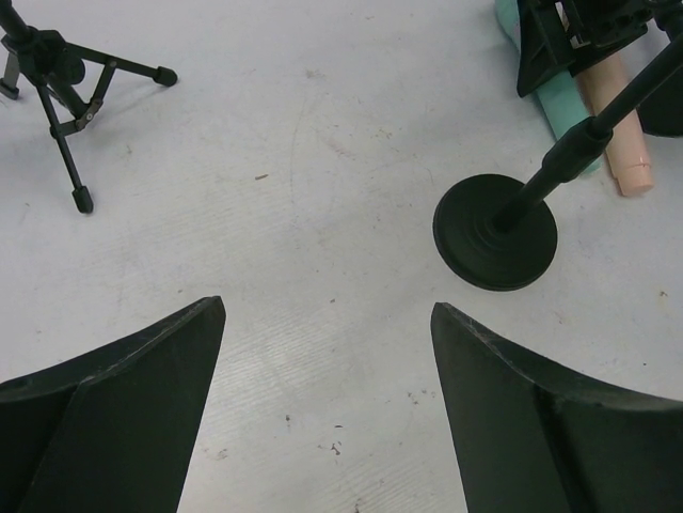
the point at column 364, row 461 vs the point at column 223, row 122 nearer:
The point at column 364, row 461
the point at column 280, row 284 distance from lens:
0.35 metres
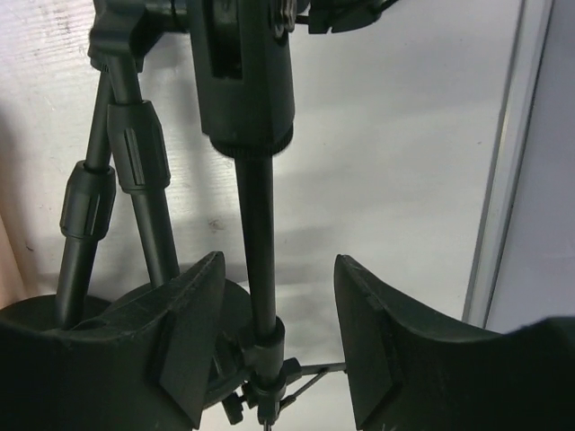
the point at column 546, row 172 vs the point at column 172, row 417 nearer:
The point at column 172, row 417
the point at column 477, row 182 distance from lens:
0.23 metres
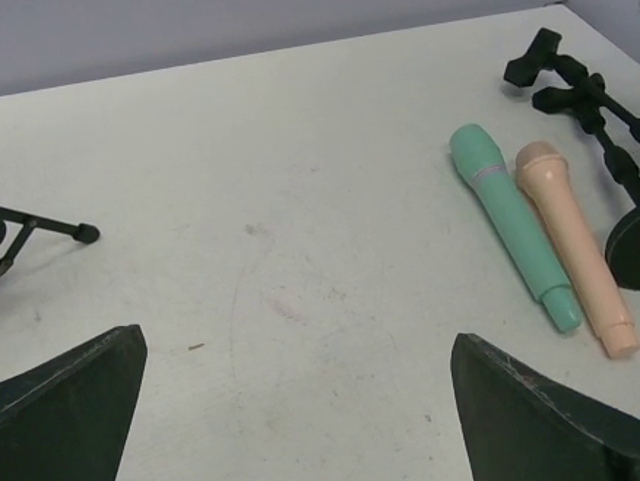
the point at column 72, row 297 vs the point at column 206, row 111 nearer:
The point at column 72, row 297
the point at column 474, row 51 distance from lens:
0.77 metres
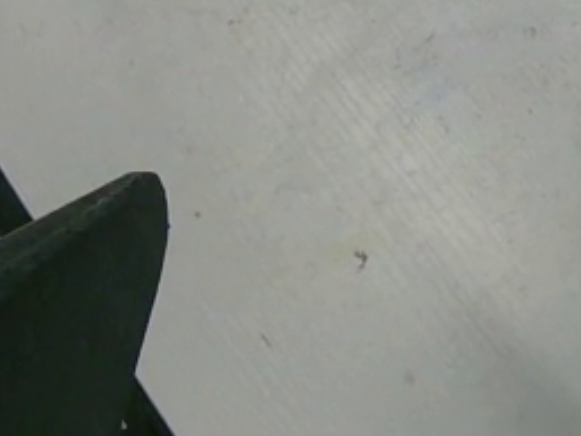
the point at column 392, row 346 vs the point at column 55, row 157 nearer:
The point at column 392, row 346
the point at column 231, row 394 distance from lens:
0.36 metres
